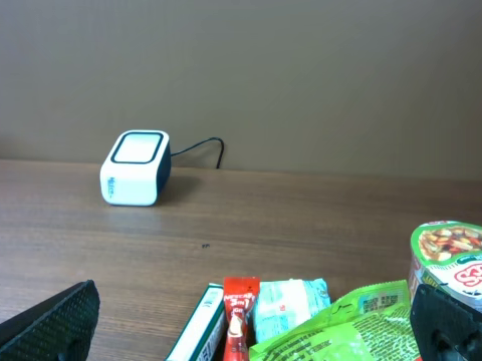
> How far must you still advance to be level with the red packet located at column 241, row 291? Say it as you would aloud.
six inches
> How far is the pale green packet located at column 359, row 330 laterally from where the fingertips are? Say it as you would aloud.
right by three inches
> How far ahead of your fingertips is the pale green packet located at column 359, row 330, counting only the way the gripper faces? Say it as you would aloud.
four inches
> The red packet located at column 241, row 291: left or right of the hand?
left
